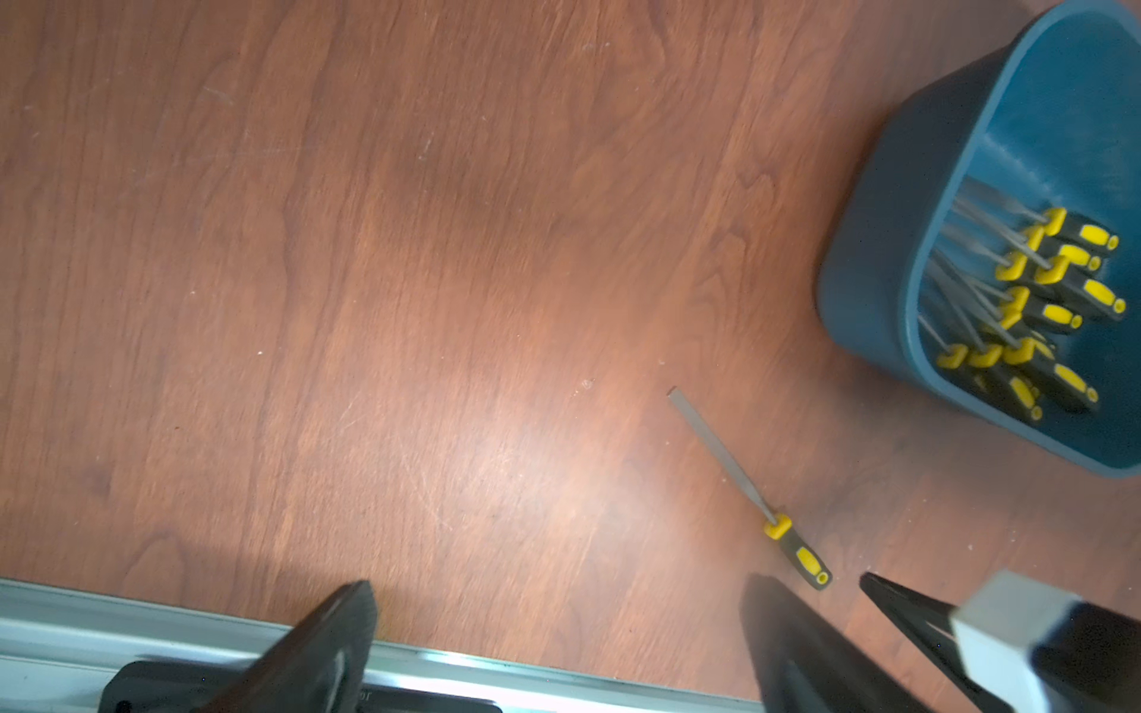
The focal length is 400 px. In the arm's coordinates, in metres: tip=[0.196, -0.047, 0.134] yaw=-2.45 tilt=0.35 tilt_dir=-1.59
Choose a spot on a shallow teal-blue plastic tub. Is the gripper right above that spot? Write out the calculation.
Shallow teal-blue plastic tub: pixel (1031, 120)
Spot straight below the gripper: (506, 418)
Error right in the picture ≈ 0.300 m
Error up in the picture ≈ 0.151 m
Picture right, in the arm's axes = (cos(yaw), sin(yaw)) = (cos(-2.45), sin(-2.45)) = (-0.770, -0.638)
Picture up, in the arm's axes = (-sin(yaw), cos(yaw)) = (0.638, -0.770)
Move = error right × picture right + error up × picture up = 0.300 × (-0.770, -0.638) + 0.151 × (0.638, -0.770) = (-0.135, -0.308) m
Goal = tip + move = (0.196, -0.047) + (-0.135, -0.308) = (0.061, -0.355) m
Length of the move = √((-0.135)² + (-0.308)²) = 0.336 m
Lined up (within 0.02 m)? 0.336 ≥ 0.02, so no
